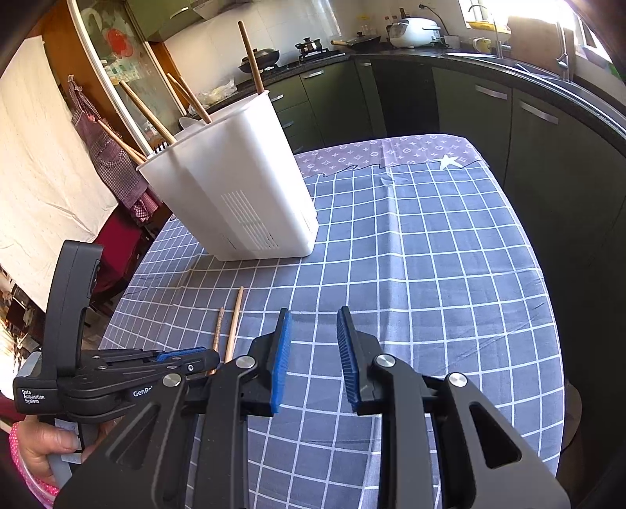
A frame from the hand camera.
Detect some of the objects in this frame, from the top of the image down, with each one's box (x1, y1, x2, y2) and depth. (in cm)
wooden chopstick: [238, 20, 264, 94], 14.6 cm
black pot: [239, 48, 280, 74], 125.5 cm
clear plastic bag: [189, 78, 237, 114], 141.6 cm
wooden chopstick: [120, 81, 176, 146], 14.2 cm
white plastic container: [138, 91, 318, 261], 17.9 cm
wooden chopstick: [97, 120, 147, 165], 18.1 cm
wooden chopstick: [224, 287, 244, 363], 20.9 cm

